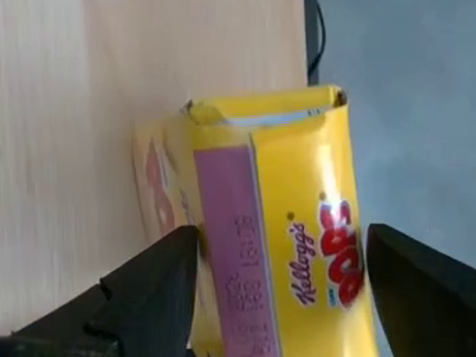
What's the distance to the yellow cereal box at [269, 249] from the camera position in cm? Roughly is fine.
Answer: 10
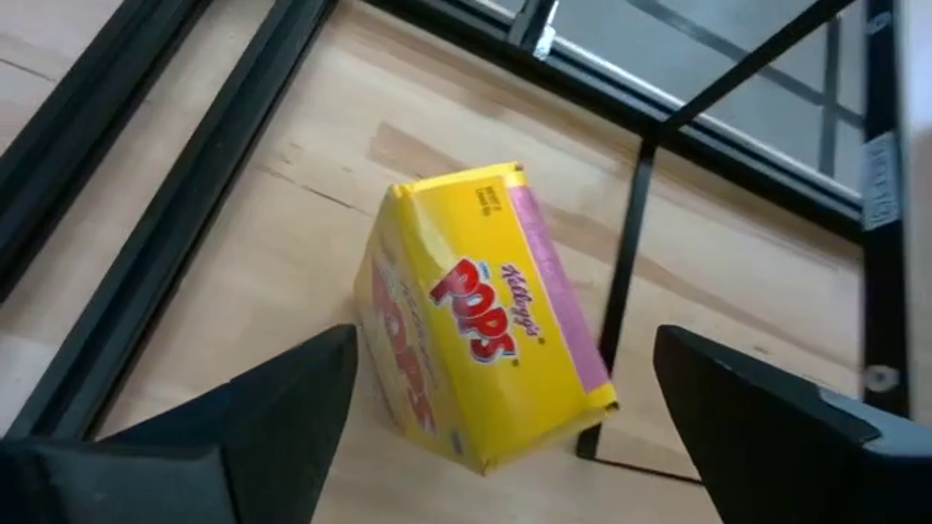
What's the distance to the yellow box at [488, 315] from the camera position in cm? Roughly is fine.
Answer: 11
